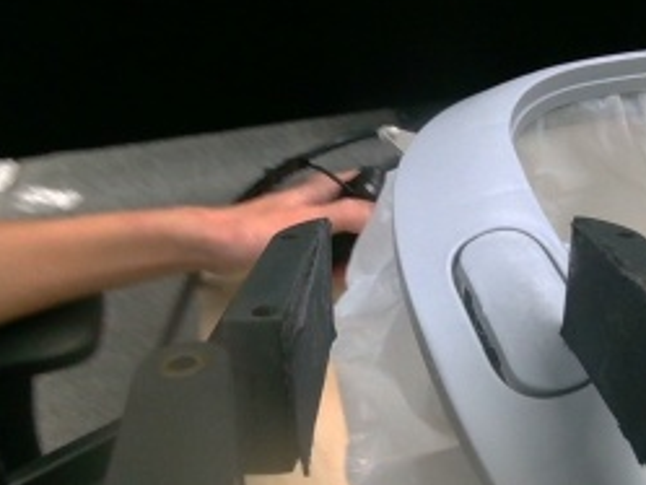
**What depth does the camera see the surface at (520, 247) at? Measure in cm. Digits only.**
12.3

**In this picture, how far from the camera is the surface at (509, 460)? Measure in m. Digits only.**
0.095

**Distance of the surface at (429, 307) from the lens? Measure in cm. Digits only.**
12.0

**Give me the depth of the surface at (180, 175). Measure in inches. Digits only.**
63.2

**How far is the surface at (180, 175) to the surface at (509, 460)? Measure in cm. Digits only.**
158.1

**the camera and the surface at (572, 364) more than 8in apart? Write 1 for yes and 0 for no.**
0

